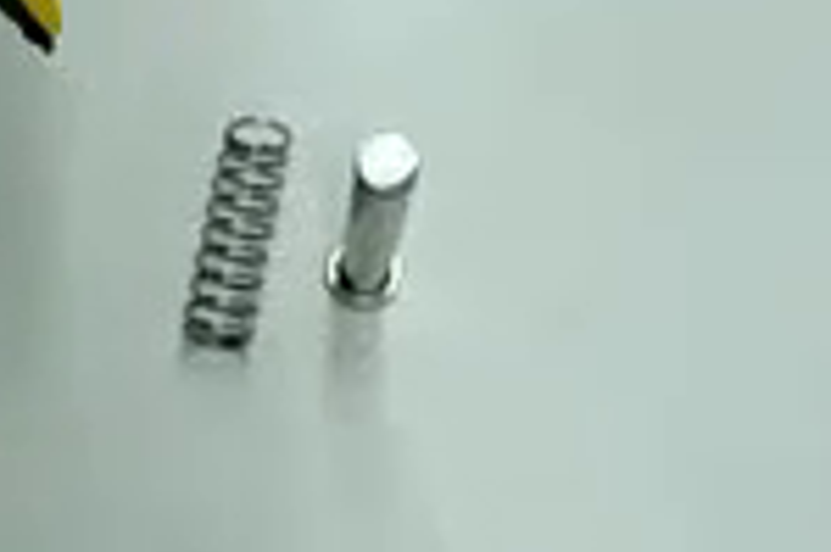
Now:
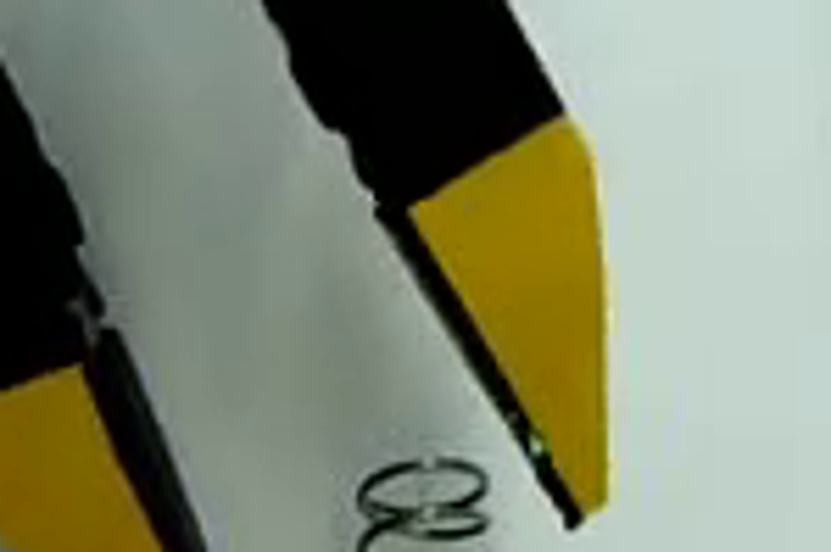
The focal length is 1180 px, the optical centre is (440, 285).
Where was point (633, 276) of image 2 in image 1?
[87, 68]
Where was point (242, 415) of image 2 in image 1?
out of view
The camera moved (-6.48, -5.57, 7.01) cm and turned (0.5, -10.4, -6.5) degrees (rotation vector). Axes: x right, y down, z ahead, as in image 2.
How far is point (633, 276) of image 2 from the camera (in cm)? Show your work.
In image 1: (87, 68)
Lens distortion: too large to triangulate
Depth ≈ 21.7 cm
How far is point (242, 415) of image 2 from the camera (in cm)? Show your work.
In image 1: out of view, so can't triangulate
Depth ≈ 20.8 cm
